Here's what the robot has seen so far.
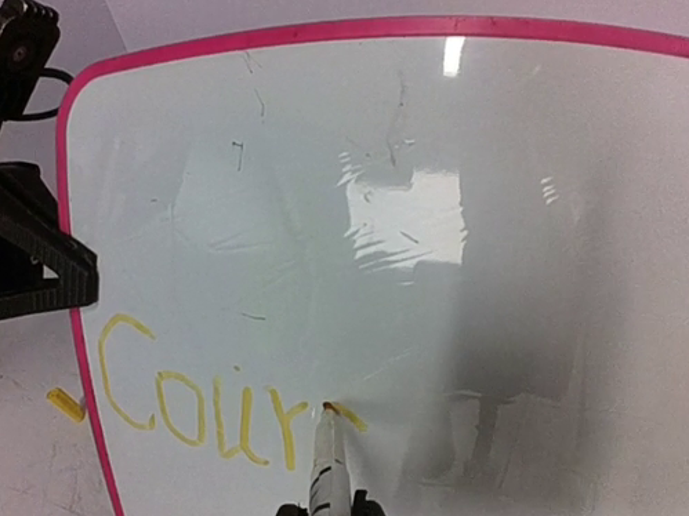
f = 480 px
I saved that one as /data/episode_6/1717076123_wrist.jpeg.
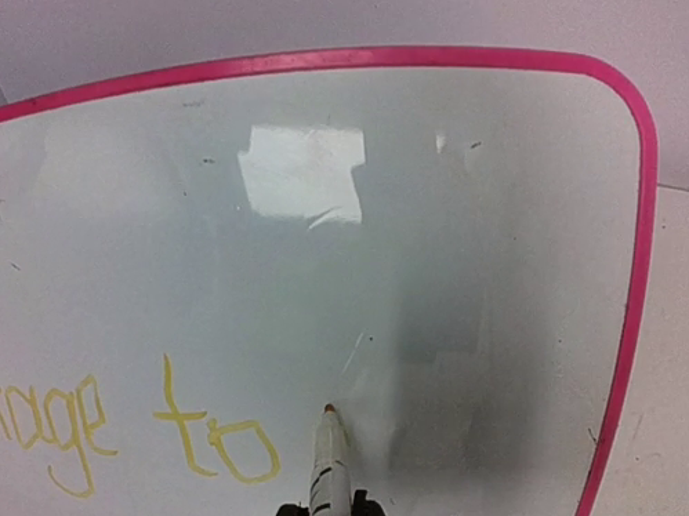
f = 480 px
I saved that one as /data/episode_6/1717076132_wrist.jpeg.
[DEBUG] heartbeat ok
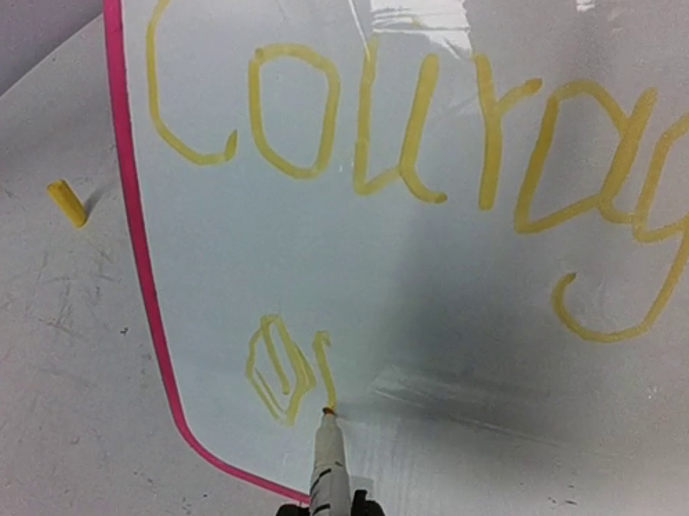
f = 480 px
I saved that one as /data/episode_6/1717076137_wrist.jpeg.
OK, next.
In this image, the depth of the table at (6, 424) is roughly 23cm.
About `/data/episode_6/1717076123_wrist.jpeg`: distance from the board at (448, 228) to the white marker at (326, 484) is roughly 7cm
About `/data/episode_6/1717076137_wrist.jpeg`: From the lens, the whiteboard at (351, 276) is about 12cm away.
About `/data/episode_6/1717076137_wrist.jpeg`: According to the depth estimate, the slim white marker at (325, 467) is 10cm from the camera.
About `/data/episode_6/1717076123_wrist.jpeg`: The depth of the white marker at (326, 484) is 10cm.
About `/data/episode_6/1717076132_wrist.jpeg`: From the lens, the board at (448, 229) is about 13cm away.
